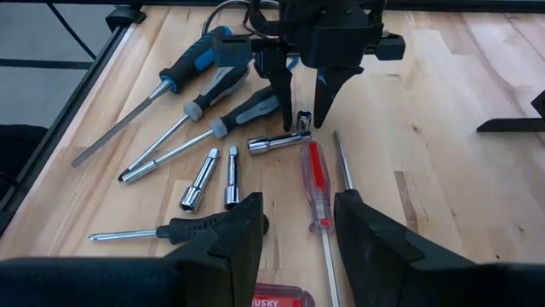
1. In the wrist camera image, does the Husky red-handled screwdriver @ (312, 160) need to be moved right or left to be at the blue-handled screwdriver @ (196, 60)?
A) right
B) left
B
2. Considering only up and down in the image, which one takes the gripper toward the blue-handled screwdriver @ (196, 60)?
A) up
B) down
A
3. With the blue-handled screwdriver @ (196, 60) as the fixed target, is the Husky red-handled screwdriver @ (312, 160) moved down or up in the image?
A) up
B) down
A
